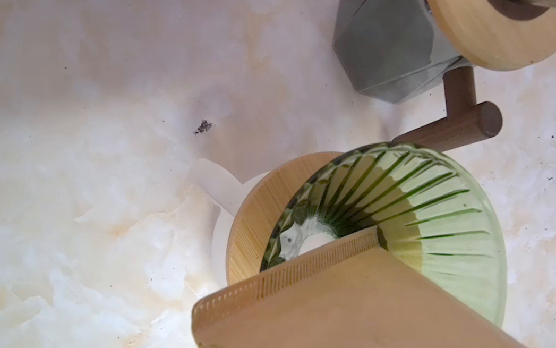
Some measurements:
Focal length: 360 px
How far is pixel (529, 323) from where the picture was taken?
approximately 321 millimeters
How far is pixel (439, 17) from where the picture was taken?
approximately 186 millimeters
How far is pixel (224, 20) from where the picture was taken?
approximately 257 millimeters
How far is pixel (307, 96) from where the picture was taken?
approximately 271 millimeters
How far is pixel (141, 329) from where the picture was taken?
approximately 232 millimeters
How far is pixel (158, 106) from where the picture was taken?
approximately 243 millimeters
